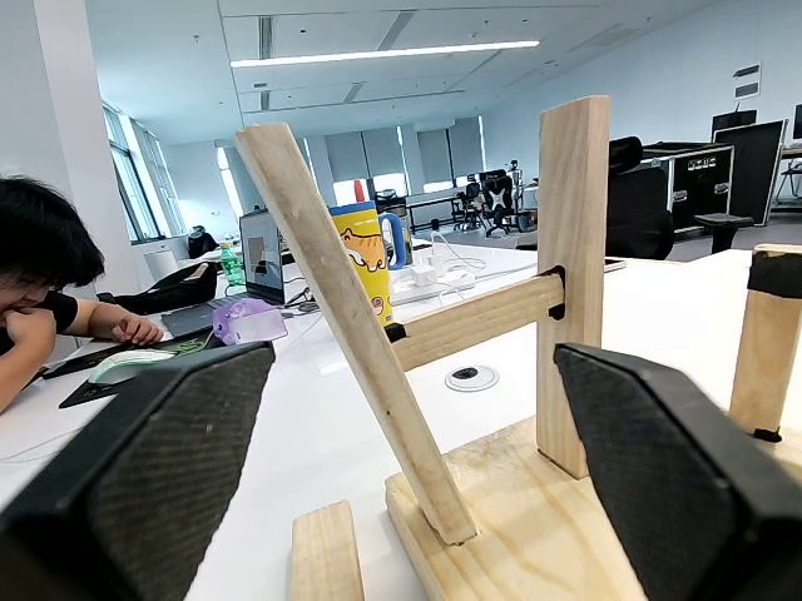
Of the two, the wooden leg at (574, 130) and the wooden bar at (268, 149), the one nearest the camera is the wooden bar.
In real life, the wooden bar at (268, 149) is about 21.1 cm long.
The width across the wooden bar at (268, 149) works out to 1.9 cm.
